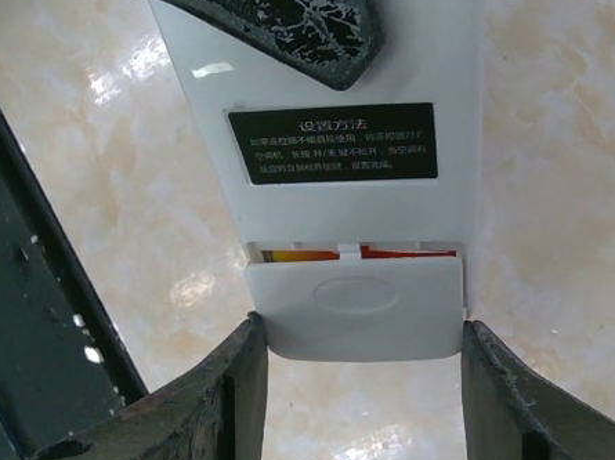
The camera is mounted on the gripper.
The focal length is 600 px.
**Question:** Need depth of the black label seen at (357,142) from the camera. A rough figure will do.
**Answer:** 11 cm

